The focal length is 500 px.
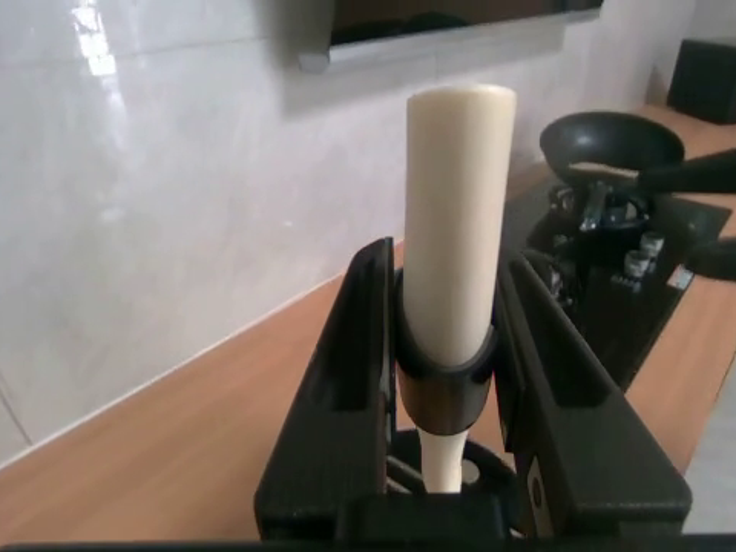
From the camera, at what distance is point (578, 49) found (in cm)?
111.1

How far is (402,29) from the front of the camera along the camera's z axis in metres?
0.626

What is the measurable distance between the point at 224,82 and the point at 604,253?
0.636 metres

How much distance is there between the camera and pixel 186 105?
0.581 m

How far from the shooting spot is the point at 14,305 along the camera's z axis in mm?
530

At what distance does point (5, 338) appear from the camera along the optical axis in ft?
1.750

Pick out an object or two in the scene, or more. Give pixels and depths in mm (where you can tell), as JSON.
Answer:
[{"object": "frying pan", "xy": [612, 144], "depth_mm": 1015}, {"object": "knife handle", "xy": [451, 230]}]

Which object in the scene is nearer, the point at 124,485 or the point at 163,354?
the point at 124,485

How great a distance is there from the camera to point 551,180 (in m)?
1.061

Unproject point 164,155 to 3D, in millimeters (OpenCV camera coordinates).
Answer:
(-230, -137, 587)

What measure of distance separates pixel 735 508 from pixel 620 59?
1.169 meters

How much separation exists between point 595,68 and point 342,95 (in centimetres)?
81.1

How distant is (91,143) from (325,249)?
14.40 inches

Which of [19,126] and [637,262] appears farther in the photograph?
[637,262]

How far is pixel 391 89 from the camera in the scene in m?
0.776

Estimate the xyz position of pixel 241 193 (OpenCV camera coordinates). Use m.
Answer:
(-0.164, -0.107, 0.668)

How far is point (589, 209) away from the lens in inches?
32.28

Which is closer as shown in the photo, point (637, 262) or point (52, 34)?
point (52, 34)
